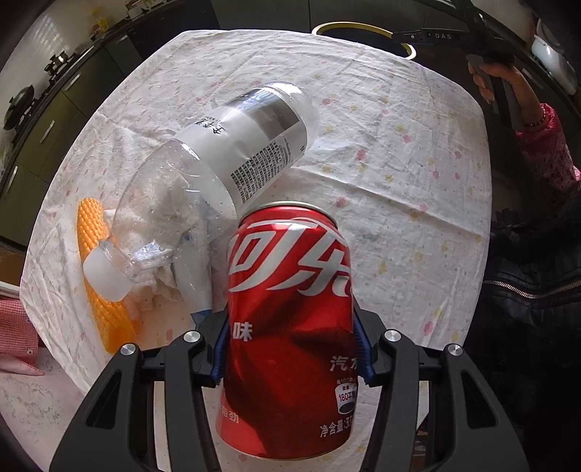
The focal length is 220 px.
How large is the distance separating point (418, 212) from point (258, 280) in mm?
137

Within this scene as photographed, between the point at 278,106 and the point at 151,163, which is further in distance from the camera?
the point at 278,106

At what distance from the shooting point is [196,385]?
0.05m

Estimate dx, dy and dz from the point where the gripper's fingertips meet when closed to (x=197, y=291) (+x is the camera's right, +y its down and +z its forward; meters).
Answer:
(-0.057, -0.002, 0.000)

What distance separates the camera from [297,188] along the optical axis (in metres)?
0.16

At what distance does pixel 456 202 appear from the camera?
149mm

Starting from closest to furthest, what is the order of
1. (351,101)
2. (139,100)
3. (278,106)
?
(278,106) → (351,101) → (139,100)

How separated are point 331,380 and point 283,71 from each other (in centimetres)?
29.4

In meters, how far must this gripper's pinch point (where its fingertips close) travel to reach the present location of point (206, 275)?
0.05

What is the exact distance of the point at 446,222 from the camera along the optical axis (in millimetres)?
146

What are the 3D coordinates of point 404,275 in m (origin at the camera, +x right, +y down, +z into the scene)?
(0.081, 0.025, 0.139)

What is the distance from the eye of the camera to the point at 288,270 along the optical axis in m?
0.08

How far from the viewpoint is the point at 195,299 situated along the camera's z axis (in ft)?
0.43

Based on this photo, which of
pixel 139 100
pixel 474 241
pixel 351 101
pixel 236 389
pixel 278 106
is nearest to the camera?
pixel 236 389

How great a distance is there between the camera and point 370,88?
7.65 inches

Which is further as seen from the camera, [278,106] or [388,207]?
[388,207]

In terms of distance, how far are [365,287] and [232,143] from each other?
0.12 meters

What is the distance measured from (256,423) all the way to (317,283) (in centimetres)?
5.9

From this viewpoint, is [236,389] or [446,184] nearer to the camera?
[236,389]

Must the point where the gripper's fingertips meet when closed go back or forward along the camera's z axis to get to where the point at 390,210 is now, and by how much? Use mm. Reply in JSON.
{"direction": "forward", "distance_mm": 22}

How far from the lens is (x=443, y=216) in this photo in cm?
14.7

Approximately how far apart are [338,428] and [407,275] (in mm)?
111

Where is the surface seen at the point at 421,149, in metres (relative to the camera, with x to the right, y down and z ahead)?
(0.121, -0.082, 0.166)

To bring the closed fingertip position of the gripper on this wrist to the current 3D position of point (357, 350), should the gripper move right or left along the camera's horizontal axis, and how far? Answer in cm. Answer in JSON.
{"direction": "right", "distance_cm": 2.7}

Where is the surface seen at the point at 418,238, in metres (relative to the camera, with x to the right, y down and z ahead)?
(0.096, 0.000, 0.145)

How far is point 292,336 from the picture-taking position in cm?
7.1
